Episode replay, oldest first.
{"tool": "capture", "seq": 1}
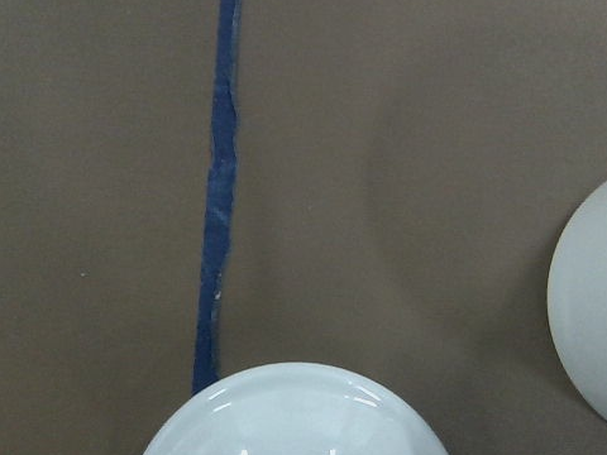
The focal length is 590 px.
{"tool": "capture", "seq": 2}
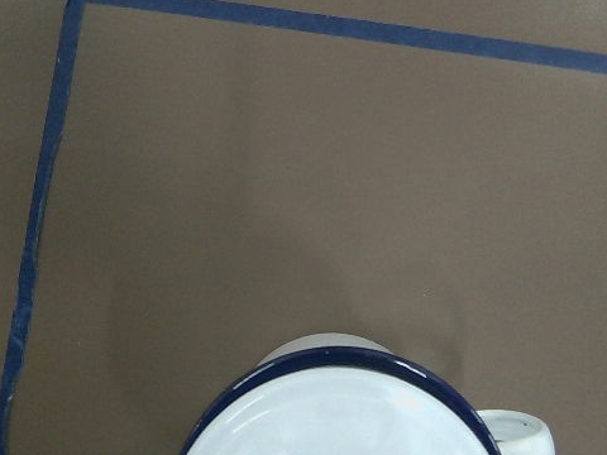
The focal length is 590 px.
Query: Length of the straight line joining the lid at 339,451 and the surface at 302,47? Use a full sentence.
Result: A string stretched from the lid at 339,451 to the surface at 302,47 would measure 207mm.
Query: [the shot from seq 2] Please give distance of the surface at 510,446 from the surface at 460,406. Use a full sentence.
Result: The Euclidean distance from the surface at 510,446 to the surface at 460,406 measures 48mm.
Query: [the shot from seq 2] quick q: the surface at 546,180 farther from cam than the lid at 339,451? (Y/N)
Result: Y
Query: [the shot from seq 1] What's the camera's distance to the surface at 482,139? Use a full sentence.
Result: The depth of the surface at 482,139 is 205mm.
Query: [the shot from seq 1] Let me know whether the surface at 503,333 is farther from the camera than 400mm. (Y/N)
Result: N
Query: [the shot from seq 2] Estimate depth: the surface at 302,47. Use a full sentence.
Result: The photo places the surface at 302,47 at a depth of 298mm.
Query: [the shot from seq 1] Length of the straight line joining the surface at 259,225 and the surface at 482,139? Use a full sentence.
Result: Measured in 3D, the distance from the surface at 259,225 to the surface at 482,139 is 83mm.
